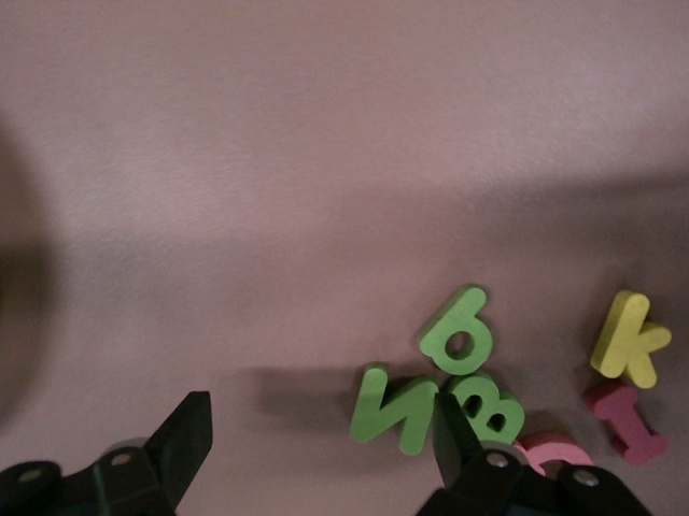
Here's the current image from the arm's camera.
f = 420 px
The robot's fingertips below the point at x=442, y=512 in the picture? no
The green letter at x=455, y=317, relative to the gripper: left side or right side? right
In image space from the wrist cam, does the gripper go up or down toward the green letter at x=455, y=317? up
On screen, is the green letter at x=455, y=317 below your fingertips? no
